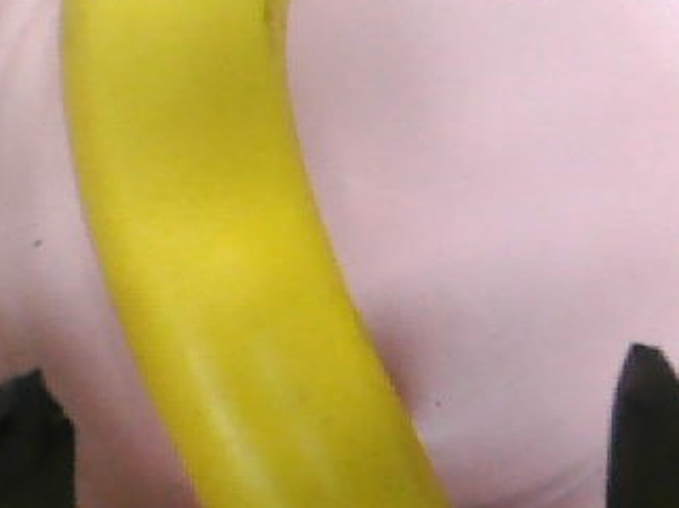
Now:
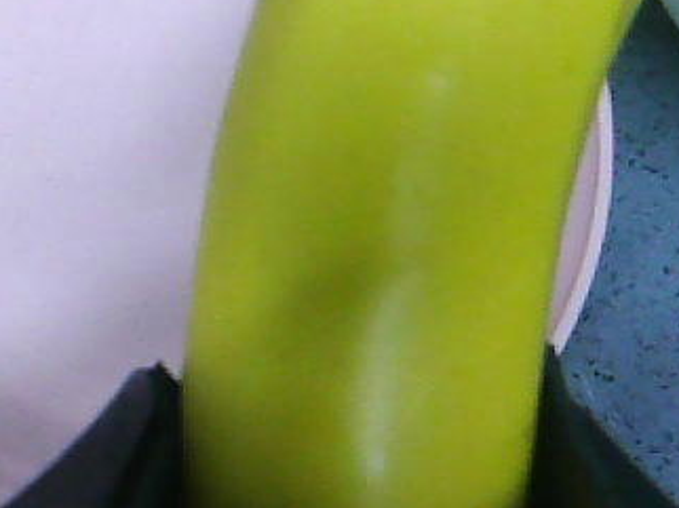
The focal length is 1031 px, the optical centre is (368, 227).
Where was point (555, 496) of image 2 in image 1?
on the gripper
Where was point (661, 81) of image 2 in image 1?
out of view
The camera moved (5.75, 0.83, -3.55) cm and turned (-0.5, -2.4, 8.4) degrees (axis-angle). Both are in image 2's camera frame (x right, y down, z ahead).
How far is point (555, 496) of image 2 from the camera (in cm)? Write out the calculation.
Same point in image 1: it moves with the camera, so can't triangulate
Depth by eye ≈ 10.7 cm
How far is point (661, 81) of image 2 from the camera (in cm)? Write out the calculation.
Same point in image 1: out of view, so can't triangulate
Depth by eye ≈ 26.8 cm
